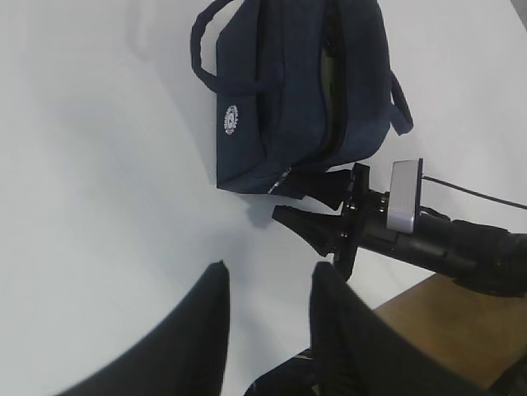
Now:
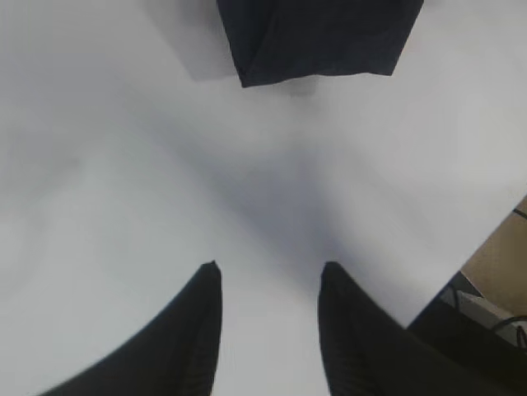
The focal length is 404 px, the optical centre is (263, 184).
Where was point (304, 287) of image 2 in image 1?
hidden
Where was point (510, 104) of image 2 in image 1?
hidden
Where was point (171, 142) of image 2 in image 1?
[172, 189]
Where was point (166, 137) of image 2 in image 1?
[170, 185]
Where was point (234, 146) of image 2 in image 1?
[210, 205]
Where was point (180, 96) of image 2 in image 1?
[188, 162]
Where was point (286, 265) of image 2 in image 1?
hidden
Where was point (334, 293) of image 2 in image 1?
on the gripper
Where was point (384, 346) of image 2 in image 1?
on the gripper
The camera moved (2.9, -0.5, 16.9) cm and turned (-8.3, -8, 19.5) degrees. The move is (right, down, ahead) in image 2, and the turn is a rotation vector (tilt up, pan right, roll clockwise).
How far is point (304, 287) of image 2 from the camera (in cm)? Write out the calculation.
Match in image 1: hidden, so can't triangulate
Depth ≈ 35.5 cm
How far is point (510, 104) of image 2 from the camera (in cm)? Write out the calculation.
Match in image 1: hidden, so can't triangulate
Depth ≈ 42.1 cm
